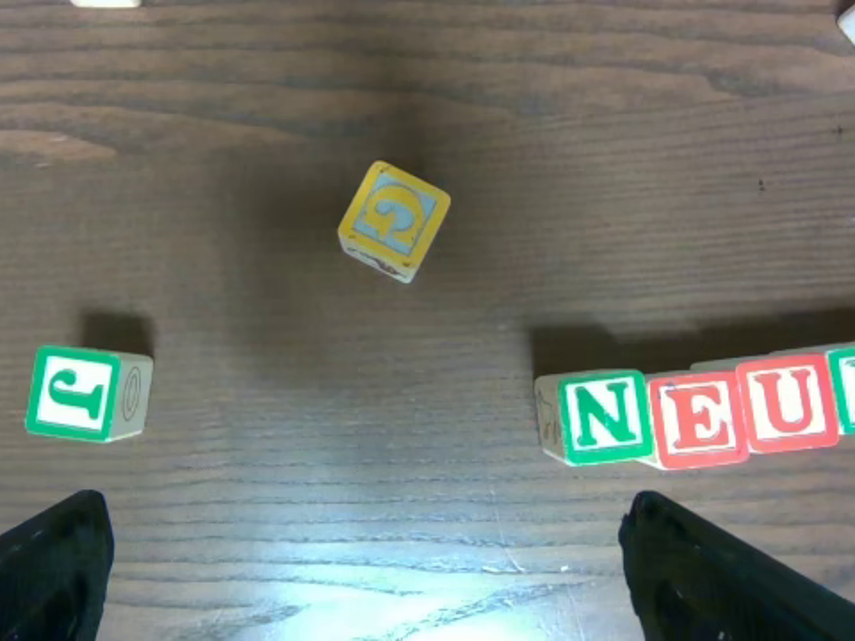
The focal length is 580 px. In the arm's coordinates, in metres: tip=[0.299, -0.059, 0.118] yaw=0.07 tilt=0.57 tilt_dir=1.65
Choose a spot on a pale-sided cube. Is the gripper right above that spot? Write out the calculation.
Pale-sided cube: pixel (91, 390)
Going straight down, the gripper lands at: (363, 446)
Error right in the image ≈ -0.092 m
Error up in the image ≈ 0.020 m
Image right, in the arm's axes = (cos(yaw), sin(yaw)) = (cos(0.07), sin(0.07)) = (0.998, 0.070)
Image up, in the arm's axes = (-sin(yaw), cos(yaw)) = (-0.070, 0.998)
Move = error right * image right + error up * image up = -0.092 * (0.998, 0.070) + 0.020 * (-0.070, 0.998) = (-0.093, 0.014) m
New position = tip + move = (0.299, -0.059) + (-0.093, 0.014) = (0.206, -0.045) m
Distance to move = sqrt((-0.093)^2 + 0.014^2) = 0.094 m
Lined up (within 0.02 m)? 0.094 >= 0.02, so no
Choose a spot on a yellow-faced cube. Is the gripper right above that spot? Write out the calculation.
Yellow-faced cube: pixel (396, 214)
Going straight down, the gripper lands at: (363, 446)
Error right in the image ≈ 0.012 m
Error up in the image ≈ 0.080 m
Image right, in the arm's axes = (cos(yaw), sin(yaw)) = (cos(0.07), sin(0.07)) = (0.998, 0.070)
Image up, in the arm's axes = (-sin(yaw), cos(yaw)) = (-0.070, 0.998)
Move = error right * image right + error up * image up = 0.012 * (0.998, 0.070) + 0.080 * (-0.070, 0.998) = (0.006, 0.081) m
New position = tip + move = (0.299, -0.059) + (0.006, 0.081) = (0.305, 0.022) m
Distance to move = sqrt(0.006^2 + 0.081^2) = 0.081 m
Lined up (within 0.02 m)? 0.081 >= 0.02, so no
